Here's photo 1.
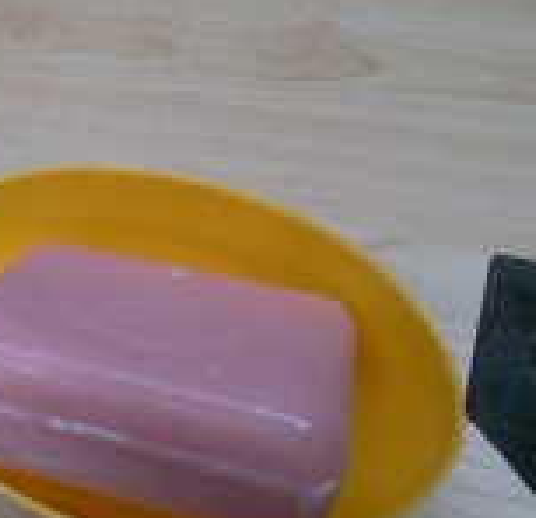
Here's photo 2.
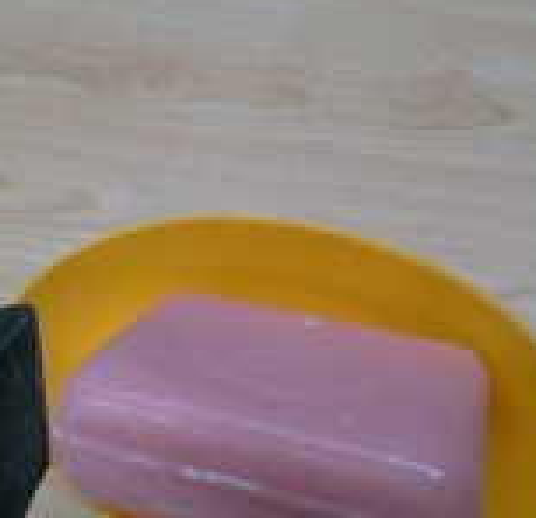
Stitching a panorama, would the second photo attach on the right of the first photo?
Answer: no
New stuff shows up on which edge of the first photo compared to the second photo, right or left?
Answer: right
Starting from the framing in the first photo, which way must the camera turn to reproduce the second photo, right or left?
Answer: left
